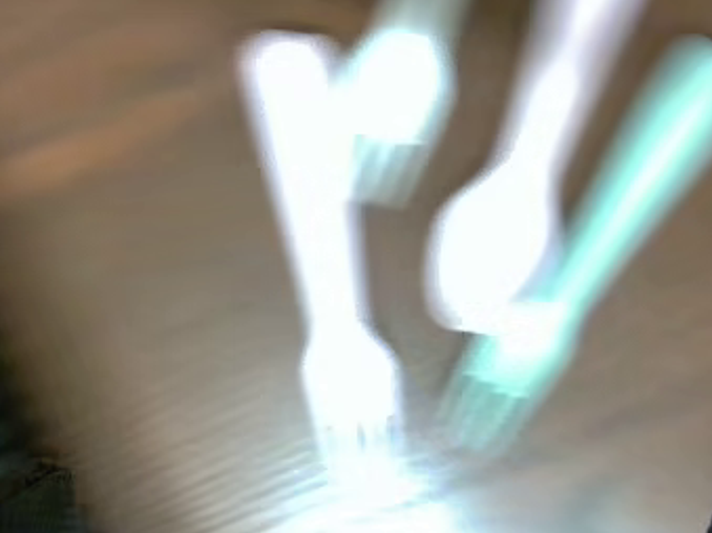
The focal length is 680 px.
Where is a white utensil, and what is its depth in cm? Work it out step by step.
Location: (349, 370)
Edges: (281, 31), (366, 459)
Size in pixels = √((366 − 281)² + (459 − 31)²) = 436 px
Physical size ≈ 15.5 cm
Distance from the camera = focal length × physical size / size in pixels = 680 × 15.5 / 436 = 24.2 cm
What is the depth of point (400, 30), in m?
0.230
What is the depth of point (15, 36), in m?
0.236
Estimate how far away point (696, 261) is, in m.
0.236
